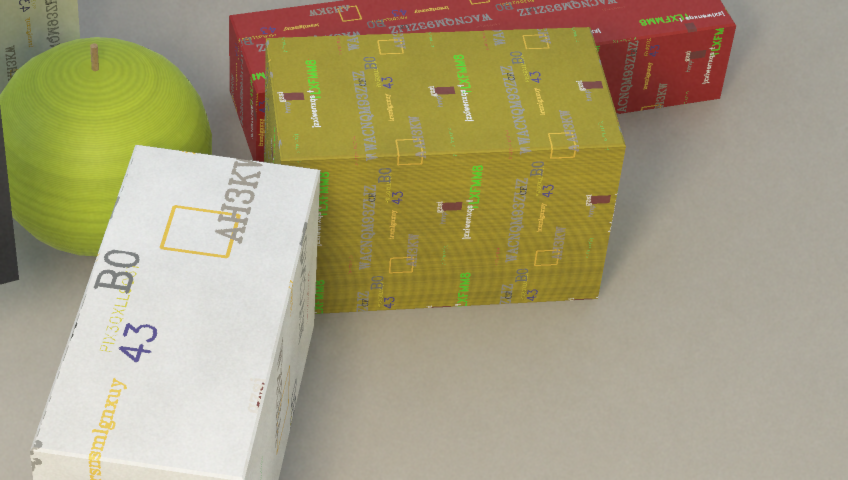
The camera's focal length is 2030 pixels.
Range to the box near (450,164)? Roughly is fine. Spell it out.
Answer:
Sixty-seven centimetres
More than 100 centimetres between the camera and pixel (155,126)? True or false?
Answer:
False
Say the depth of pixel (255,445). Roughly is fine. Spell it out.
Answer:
Fifty-eight centimetres
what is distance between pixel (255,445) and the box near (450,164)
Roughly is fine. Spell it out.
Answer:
Fourteen centimetres
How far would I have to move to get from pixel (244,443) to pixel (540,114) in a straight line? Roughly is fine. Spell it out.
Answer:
Seventeen centimetres
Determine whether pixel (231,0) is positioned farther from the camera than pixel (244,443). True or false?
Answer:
True
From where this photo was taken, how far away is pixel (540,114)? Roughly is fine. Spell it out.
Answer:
Sixty-nine centimetres
